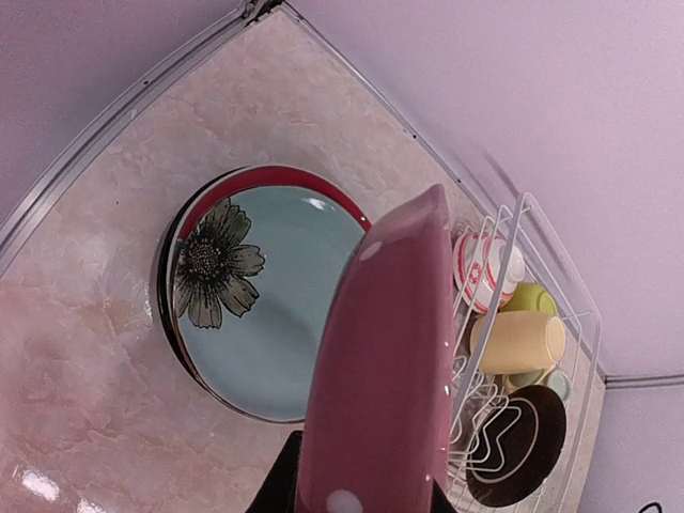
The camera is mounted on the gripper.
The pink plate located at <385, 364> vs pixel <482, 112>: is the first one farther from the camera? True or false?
False
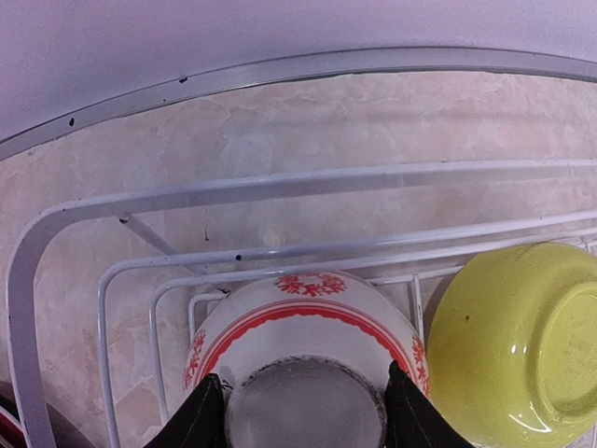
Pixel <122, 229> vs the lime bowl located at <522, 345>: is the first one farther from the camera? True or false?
True
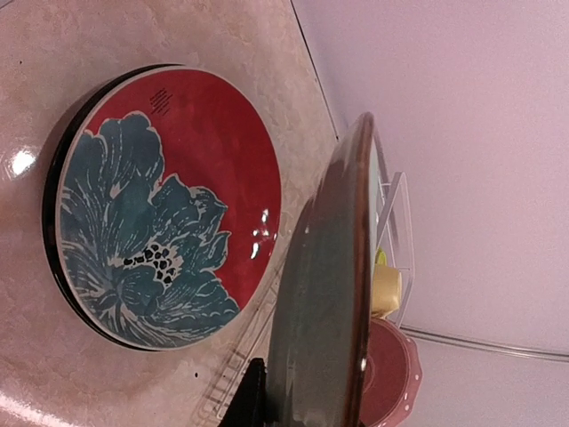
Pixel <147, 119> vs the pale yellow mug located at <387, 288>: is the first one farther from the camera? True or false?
False
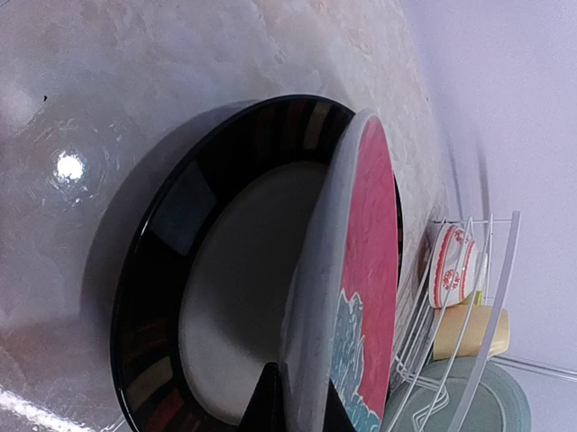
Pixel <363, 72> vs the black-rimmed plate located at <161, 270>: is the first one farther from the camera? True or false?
True
